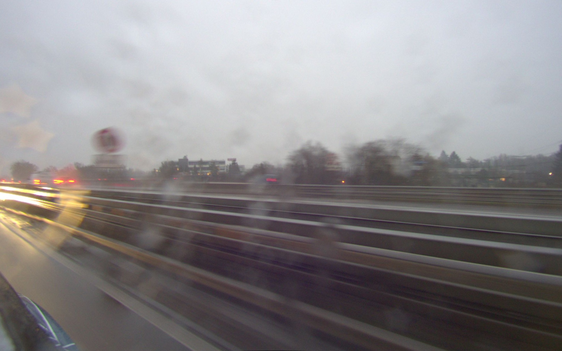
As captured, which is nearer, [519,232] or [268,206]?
[519,232]

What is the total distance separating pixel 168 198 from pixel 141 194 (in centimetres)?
184

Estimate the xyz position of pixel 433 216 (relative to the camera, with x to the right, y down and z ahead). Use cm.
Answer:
(186, 49, 346)

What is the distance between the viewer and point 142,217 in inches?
384

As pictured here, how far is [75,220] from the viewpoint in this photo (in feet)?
29.8

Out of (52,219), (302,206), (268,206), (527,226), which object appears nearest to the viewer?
(527,226)

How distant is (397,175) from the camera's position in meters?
39.0

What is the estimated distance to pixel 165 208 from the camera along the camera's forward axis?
27.9 ft

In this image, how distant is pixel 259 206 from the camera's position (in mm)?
5267

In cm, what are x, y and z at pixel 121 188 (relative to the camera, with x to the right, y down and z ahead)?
(-470, 42, 883)

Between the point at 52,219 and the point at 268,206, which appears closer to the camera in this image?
the point at 268,206

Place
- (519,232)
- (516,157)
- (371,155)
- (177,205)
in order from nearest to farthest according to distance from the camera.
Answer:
(519,232) < (177,205) < (516,157) < (371,155)

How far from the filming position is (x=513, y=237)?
332 cm

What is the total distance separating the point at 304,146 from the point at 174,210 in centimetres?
4207

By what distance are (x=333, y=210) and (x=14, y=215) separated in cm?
1467

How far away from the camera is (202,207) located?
281 inches

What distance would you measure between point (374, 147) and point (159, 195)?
2998cm

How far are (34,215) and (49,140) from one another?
5.16 m

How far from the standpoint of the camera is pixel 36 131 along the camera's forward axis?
7751mm

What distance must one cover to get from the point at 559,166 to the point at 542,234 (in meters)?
16.1

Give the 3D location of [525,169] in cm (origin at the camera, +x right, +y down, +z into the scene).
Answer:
(1293, -24, 1517)

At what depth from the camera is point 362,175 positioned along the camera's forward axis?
3551cm

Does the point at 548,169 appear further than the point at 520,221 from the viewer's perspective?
Yes
